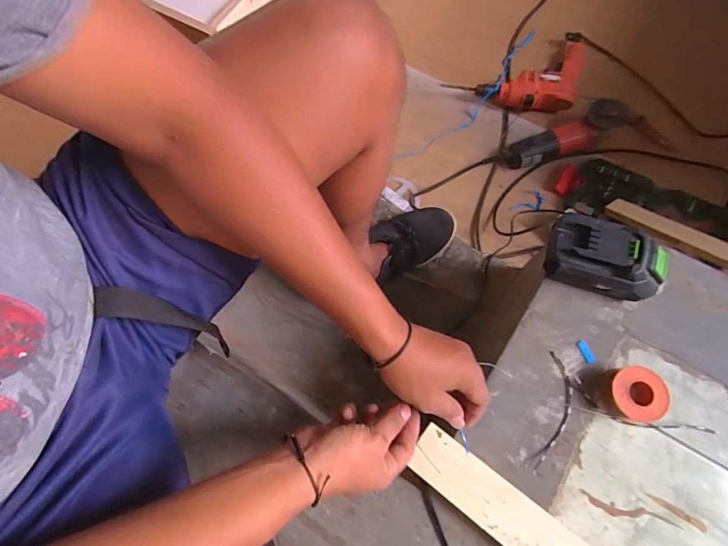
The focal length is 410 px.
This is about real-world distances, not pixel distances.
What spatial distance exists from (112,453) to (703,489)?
0.571m

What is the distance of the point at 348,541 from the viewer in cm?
41.4

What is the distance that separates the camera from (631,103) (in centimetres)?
102.7

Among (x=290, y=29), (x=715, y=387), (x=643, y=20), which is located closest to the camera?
(x=290, y=29)

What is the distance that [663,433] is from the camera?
0.442 meters

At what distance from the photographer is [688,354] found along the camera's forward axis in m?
0.475

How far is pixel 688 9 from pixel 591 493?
4.535 feet

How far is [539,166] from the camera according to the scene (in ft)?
3.145

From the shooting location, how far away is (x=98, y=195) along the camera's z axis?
1.086ft

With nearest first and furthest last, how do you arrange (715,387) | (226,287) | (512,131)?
(226,287) < (715,387) < (512,131)

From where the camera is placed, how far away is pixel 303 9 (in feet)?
1.009

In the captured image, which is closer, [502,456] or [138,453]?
[138,453]

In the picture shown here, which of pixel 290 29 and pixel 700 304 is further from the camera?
pixel 700 304

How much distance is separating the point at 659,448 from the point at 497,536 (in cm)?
20.2

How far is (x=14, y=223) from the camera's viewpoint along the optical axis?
0.235m

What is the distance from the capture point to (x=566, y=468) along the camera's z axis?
1.423ft

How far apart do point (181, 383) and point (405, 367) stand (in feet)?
0.921

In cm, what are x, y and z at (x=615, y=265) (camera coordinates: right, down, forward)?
(28.3, -0.9, 46.4)

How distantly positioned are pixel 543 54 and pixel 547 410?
104.1cm

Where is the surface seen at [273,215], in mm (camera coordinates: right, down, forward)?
(-61, -39, 280)

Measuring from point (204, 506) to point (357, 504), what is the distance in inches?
7.36

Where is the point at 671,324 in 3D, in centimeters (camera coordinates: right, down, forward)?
(36.4, 6.1, 48.8)

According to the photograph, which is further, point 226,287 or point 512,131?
point 512,131
